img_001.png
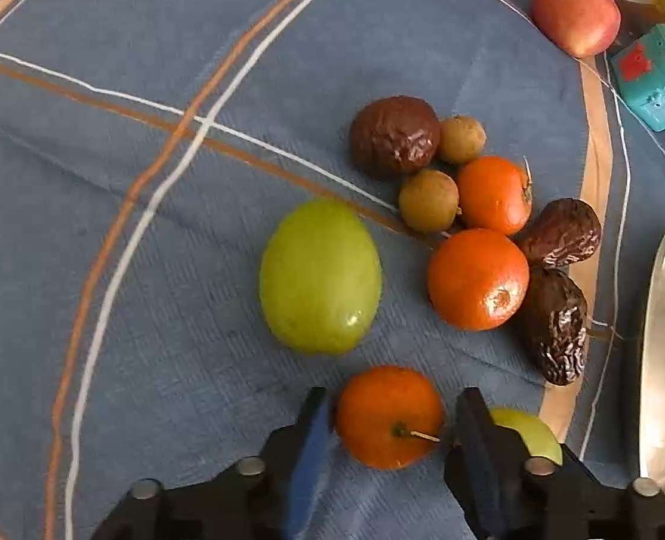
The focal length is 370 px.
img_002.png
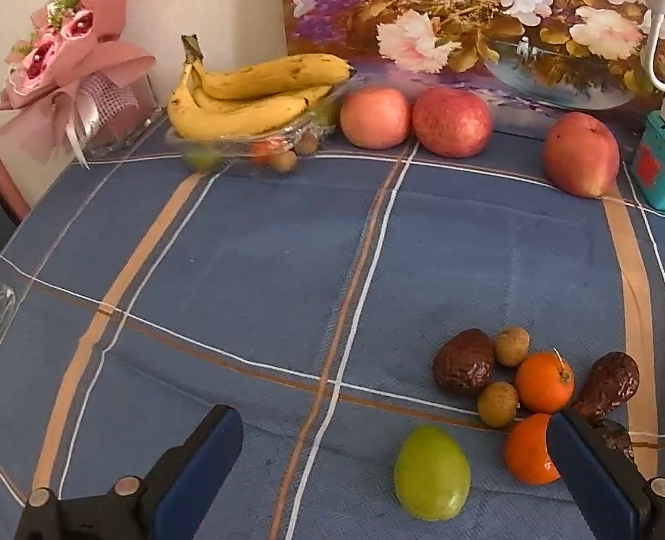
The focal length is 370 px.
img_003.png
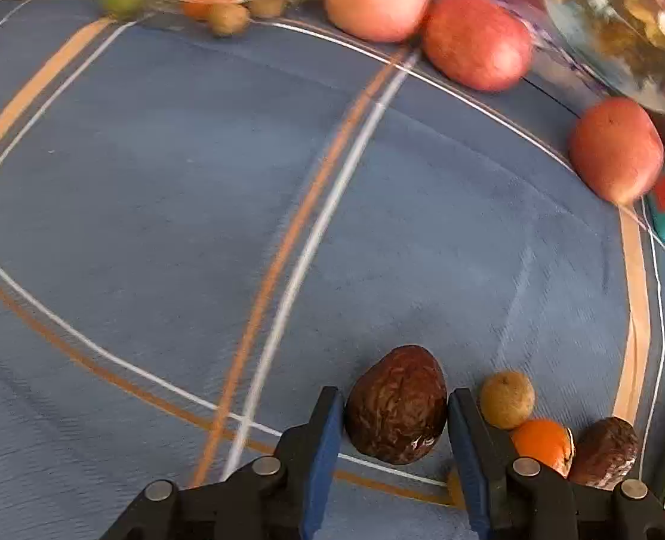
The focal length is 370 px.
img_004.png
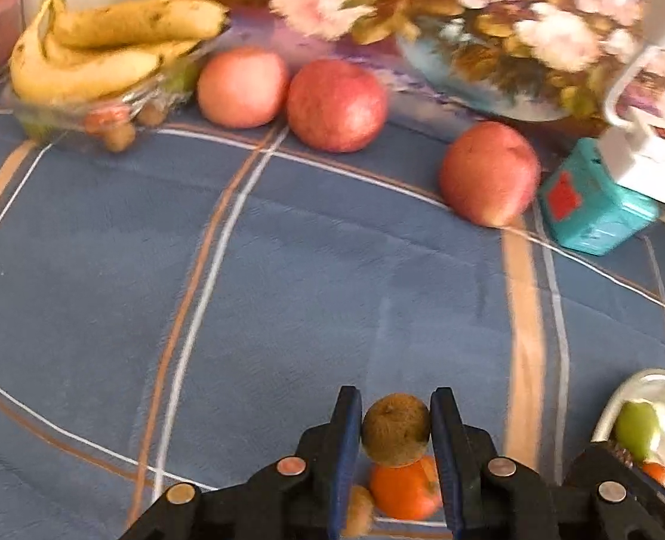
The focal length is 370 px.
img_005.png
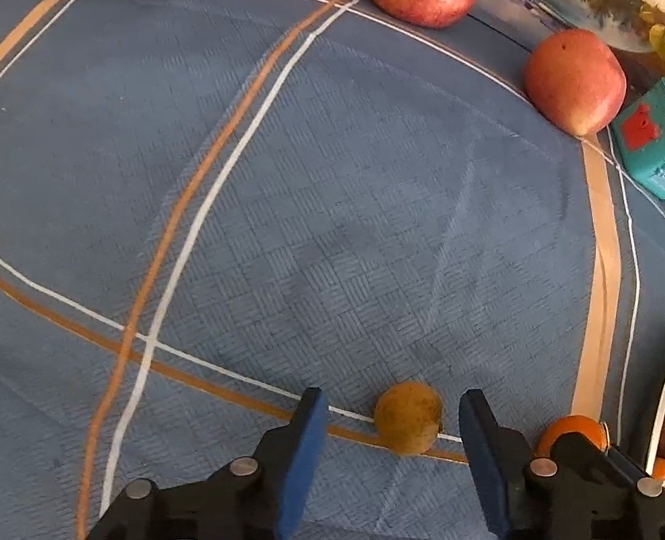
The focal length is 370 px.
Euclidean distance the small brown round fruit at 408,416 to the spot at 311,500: 0.047 m
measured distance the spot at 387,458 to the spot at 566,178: 0.185 m
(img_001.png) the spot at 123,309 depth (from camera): 0.113 m
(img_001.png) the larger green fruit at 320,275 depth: 0.102 m
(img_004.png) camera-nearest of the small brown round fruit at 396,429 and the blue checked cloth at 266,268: the small brown round fruit
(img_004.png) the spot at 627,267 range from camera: 0.288 m
